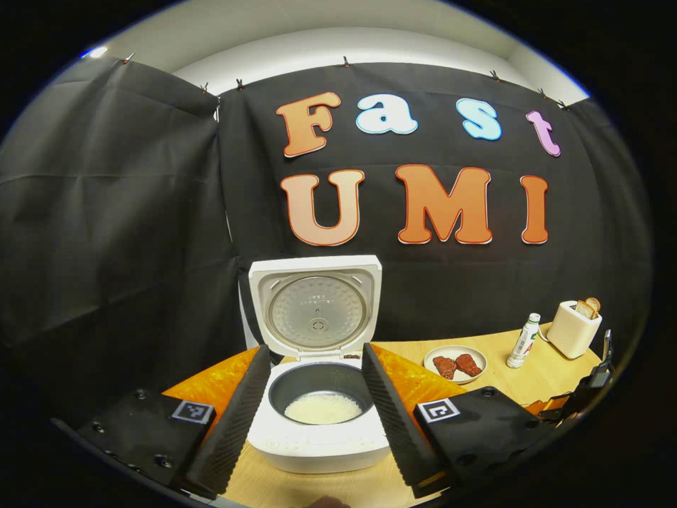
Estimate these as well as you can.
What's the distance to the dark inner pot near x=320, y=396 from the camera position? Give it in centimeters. 41.0 centimeters.
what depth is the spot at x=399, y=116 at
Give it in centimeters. 71.8 centimeters.
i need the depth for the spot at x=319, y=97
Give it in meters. 0.763 meters.
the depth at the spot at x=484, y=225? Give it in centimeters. 72.3 centimeters.
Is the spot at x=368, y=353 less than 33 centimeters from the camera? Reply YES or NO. YES.
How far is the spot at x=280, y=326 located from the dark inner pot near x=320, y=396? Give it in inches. 8.1 inches.
